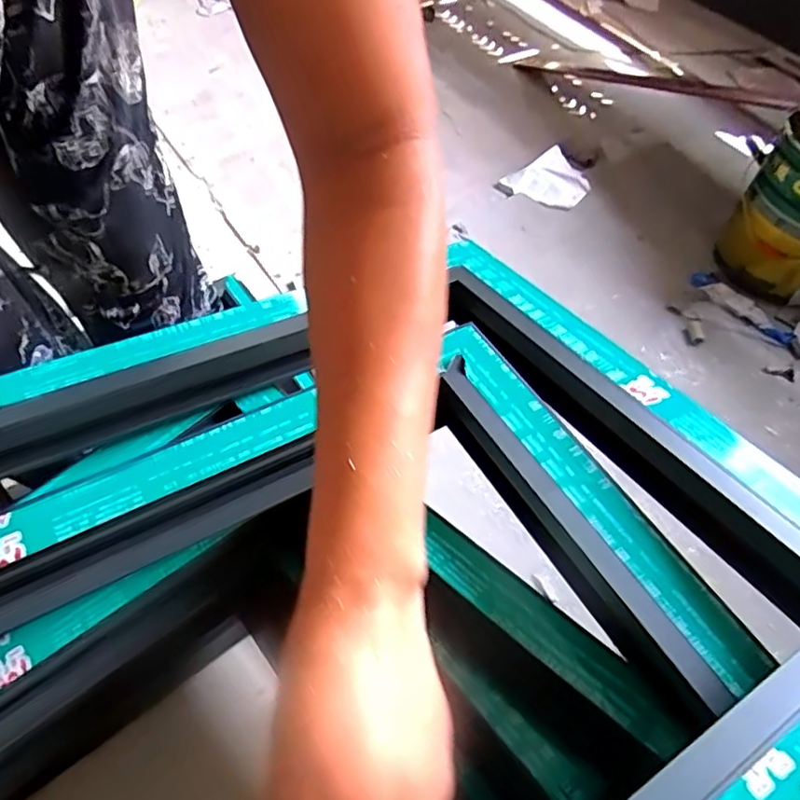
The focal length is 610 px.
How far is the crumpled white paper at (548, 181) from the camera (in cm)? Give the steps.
Edges: (497, 189), (561, 150)
Real span: about 19.4 cm
Span in the image = sqrt((561 - 497)^2 + (189 - 150)^2) = 75 px
Distance = focal length * real span / span in the image = 610 * 19.4 / 75 = 157.8 cm
